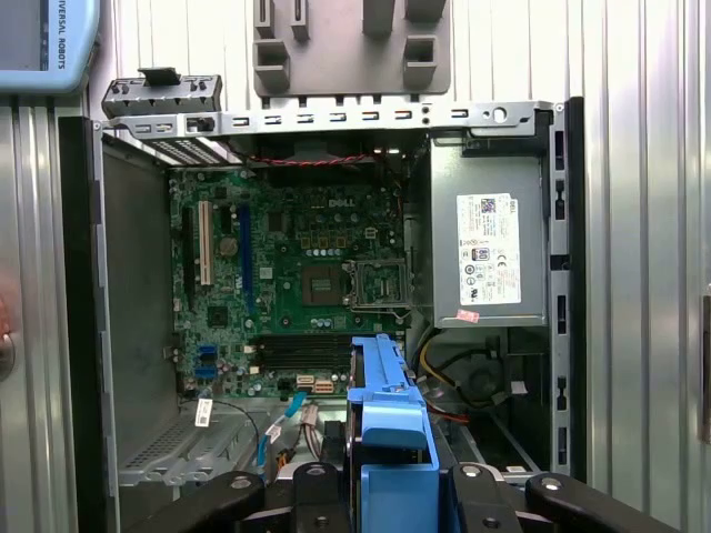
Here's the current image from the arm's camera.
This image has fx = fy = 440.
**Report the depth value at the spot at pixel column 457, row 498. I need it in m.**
0.096 m

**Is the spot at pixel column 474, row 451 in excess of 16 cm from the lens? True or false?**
true

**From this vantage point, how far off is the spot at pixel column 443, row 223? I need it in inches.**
12.2 in

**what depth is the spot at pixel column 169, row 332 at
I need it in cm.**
45.8 cm

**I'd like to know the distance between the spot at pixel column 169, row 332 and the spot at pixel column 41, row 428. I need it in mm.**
198 mm

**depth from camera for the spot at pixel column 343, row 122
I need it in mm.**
294 mm

